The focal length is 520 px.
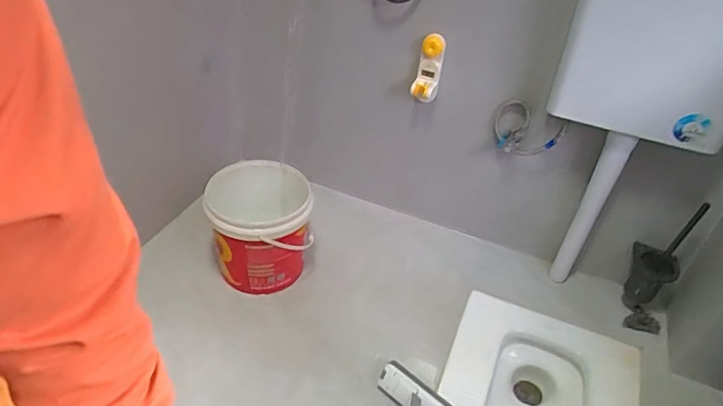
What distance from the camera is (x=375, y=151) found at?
167.6 centimetres

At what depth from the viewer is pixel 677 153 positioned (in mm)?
1171

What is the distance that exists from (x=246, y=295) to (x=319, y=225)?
0.57m

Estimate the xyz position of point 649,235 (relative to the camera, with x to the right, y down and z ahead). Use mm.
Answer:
(784, 90, 1418)

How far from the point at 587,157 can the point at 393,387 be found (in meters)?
0.75

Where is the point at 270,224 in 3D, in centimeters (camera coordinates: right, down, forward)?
(-22.2, 5.3, 127.3)

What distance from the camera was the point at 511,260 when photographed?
1606 mm

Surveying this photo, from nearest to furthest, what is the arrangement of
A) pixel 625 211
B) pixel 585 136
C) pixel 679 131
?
pixel 679 131, pixel 585 136, pixel 625 211

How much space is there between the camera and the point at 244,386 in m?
1.17

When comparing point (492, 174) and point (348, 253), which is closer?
point (492, 174)

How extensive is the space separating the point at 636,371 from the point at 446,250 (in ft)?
2.03

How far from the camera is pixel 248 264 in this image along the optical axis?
1.32m

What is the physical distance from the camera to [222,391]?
1147 mm

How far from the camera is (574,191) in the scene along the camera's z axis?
1423 millimetres

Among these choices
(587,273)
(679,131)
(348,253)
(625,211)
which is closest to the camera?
(679,131)

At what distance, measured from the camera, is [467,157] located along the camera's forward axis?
1510 millimetres

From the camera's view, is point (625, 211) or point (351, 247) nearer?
point (625, 211)

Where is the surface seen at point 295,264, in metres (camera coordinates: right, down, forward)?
(-0.175, 0.165, 1.387)

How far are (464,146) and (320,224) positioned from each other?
2.175 ft

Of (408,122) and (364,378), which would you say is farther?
(408,122)

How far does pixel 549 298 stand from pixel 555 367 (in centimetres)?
19.1

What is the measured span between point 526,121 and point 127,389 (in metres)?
1.21

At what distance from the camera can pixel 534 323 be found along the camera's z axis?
4.690ft
